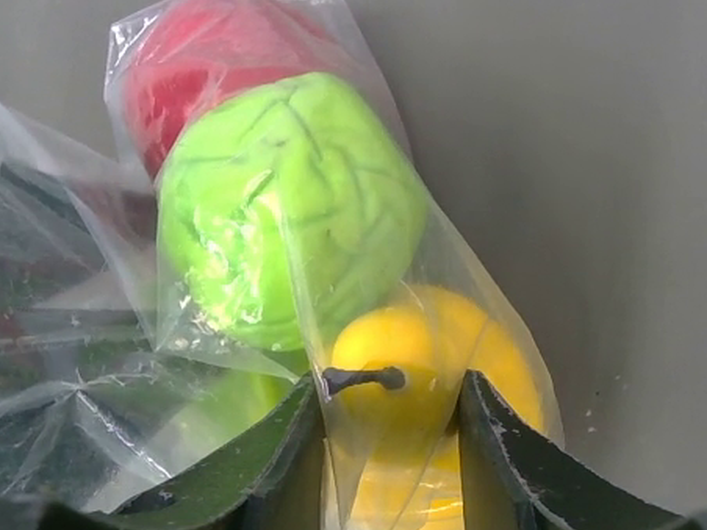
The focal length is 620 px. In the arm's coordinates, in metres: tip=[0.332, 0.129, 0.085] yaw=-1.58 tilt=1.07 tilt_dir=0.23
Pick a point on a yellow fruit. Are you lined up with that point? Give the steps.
Yellow fruit: at (432, 335)
Spot straight below the gripper: (397, 385)
Error right in the image ≈ 0.012 m
Error up in the image ≈ 0.011 m
Image right, in the arm's axes = (cos(yaw), sin(yaw)) = (cos(-1.58), sin(-1.58)) = (-0.009, -1.000)
Image up, in the arm's axes = (-sin(yaw), cos(yaw)) = (1.000, -0.009)
Move = error right · image right + error up · image up = 0.012 · (-0.009, -1.000) + 0.011 · (1.000, -0.009) = (0.011, -0.012) m
New position = tip + move = (0.332, 0.129) + (0.011, -0.012) = (0.343, 0.117) m
Distance to move = √(0.011² + (-0.012)²) = 0.016 m
Lined up (within 0.02 m)? 0.016 < 0.02, so yes
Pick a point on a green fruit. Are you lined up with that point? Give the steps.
Green fruit: at (290, 188)
Spot straight below the gripper: (397, 385)
Error right in the image ≈ -0.015 m
Error up in the image ≈ 0.044 m
Image right, in the arm's axes = (cos(yaw), sin(yaw)) = (cos(-1.58), sin(-1.58)) = (-0.009, -1.000)
Image up, in the arm's axes = (-sin(yaw), cos(yaw)) = (1.000, -0.009)
Move = error right · image right + error up · image up = -0.015 · (-0.009, -1.000) + 0.044 · (1.000, -0.009) = (0.044, 0.015) m
New position = tip + move = (0.332, 0.129) + (0.044, 0.015) = (0.376, 0.144) m
Distance to move = √(0.044² + 0.015²) = 0.046 m
Lined up (within 0.02 m)? 0.046 ≥ 0.02, so no
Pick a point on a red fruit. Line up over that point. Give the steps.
Red fruit: at (216, 46)
Spot straight below the gripper: (397, 385)
Error right in the image ≈ -0.064 m
Error up in the image ≈ 0.105 m
Image right, in the arm's axes = (cos(yaw), sin(yaw)) = (cos(-1.58), sin(-1.58)) = (-0.009, -1.000)
Image up, in the arm's axes = (-sin(yaw), cos(yaw)) = (1.000, -0.009)
Move = error right · image right + error up · image up = -0.064 · (-0.009, -1.000) + 0.105 · (1.000, -0.009) = (0.106, 0.063) m
New position = tip + move = (0.332, 0.129) + (0.106, 0.063) = (0.438, 0.192) m
Distance to move = √(0.106² + 0.063²) = 0.123 m
Lined up before moving (within 0.02 m)? 0.123 ≥ 0.02, so no
